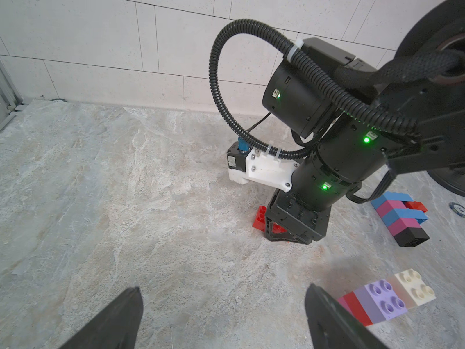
Q1. Let me know the depth of the lilac brick at (x=382, y=304).
A1. Close to 7.9 inches.

Q2. teleop here, will the lilac brick at (x=382, y=304) fit between the pads at 1 inch open? Answer yes or no.
A2. No.

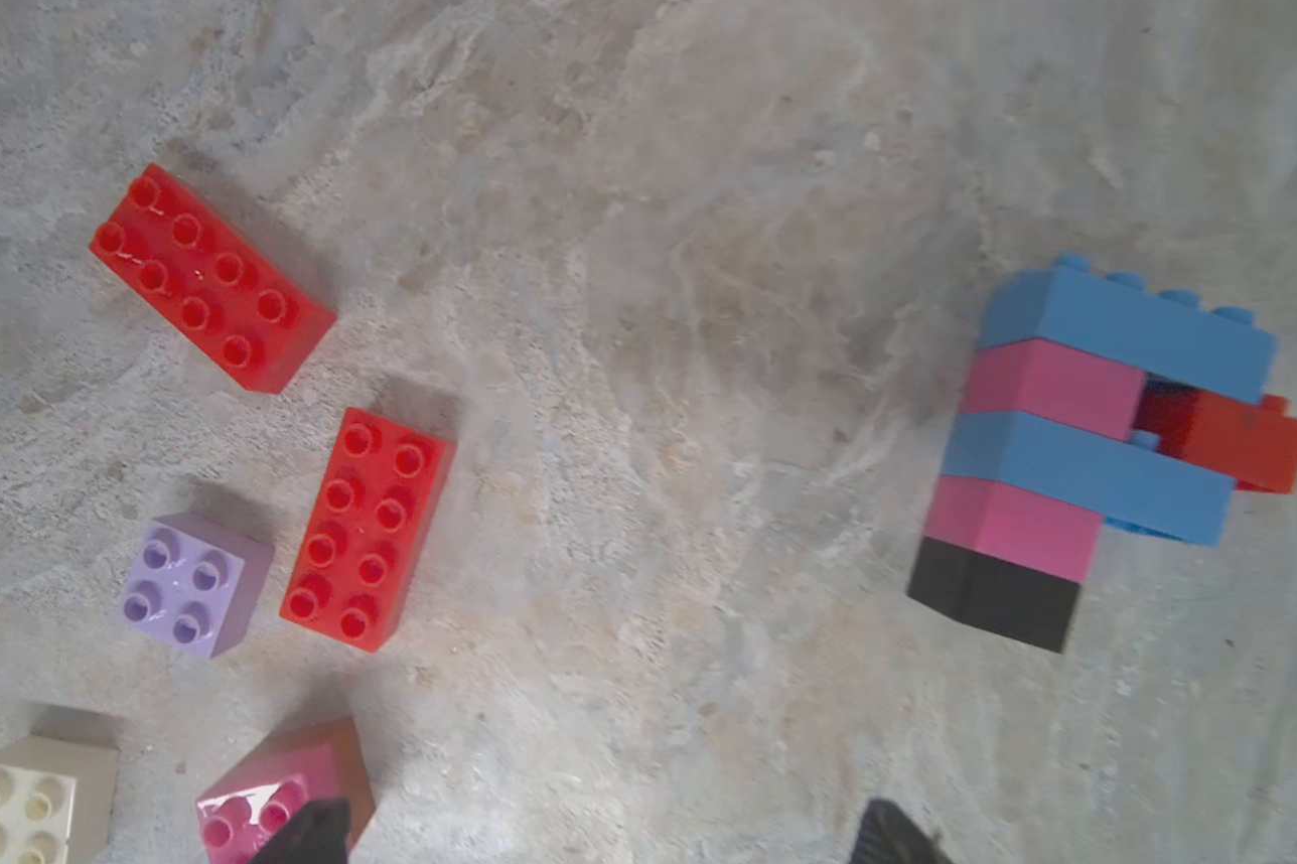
Q3. Let me know the depth of the pink brick at (x=1042, y=378).
A3. Close to 7.4 inches.

